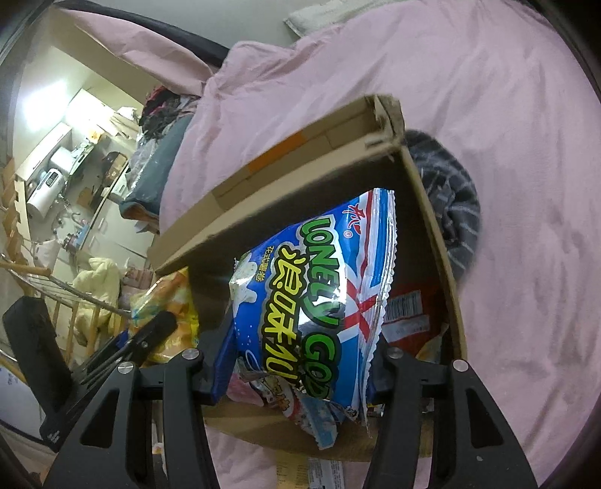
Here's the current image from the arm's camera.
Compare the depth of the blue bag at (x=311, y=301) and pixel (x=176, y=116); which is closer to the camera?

The blue bag at (x=311, y=301)

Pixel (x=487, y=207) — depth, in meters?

Roughly 0.172 meters

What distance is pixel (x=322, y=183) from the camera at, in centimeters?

Roughly 13.5 centimeters

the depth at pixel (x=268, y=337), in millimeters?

Roughly 84 millimeters

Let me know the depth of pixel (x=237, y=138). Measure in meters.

Roughly 0.549 meters

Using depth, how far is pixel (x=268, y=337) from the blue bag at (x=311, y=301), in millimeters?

Roughly 22 millimeters

